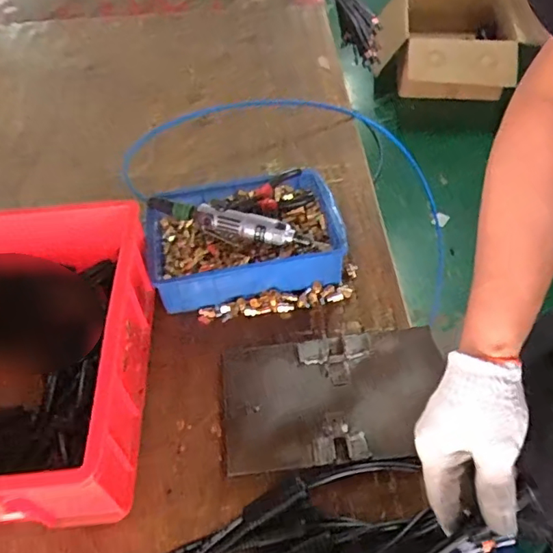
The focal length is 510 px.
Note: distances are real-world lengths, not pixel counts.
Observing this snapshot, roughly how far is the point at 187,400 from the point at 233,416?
78mm

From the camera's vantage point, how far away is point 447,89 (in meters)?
2.124

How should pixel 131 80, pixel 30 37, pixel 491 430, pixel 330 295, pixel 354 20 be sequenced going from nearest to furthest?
pixel 491 430
pixel 330 295
pixel 131 80
pixel 30 37
pixel 354 20

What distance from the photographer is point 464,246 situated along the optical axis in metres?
1.728

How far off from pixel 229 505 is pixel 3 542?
260 mm

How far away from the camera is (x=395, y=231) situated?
2020mm

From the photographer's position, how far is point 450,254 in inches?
67.35

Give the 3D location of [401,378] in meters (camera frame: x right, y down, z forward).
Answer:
(0.164, 0.134, 0.669)

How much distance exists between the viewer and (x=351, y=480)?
58.6 centimetres

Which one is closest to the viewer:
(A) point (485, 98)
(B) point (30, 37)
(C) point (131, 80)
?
(C) point (131, 80)

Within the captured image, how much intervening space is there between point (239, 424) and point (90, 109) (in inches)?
37.21

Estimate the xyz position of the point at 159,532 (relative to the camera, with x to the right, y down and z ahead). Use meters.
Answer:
(-0.131, 0.287, 0.572)

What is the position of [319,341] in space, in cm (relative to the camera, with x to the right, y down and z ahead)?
(6.0, 9.0, 70.5)

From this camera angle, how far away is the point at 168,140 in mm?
1049

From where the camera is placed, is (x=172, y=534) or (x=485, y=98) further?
(x=485, y=98)

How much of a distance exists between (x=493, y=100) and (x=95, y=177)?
1.722 metres

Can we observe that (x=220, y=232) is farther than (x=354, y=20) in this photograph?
No

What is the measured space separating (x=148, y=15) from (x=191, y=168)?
89.1cm

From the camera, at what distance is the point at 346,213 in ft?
2.902

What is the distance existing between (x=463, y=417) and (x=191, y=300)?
0.446 metres

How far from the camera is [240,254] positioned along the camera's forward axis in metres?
0.793

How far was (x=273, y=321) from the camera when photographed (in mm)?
756

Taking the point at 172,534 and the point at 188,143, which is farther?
the point at 188,143
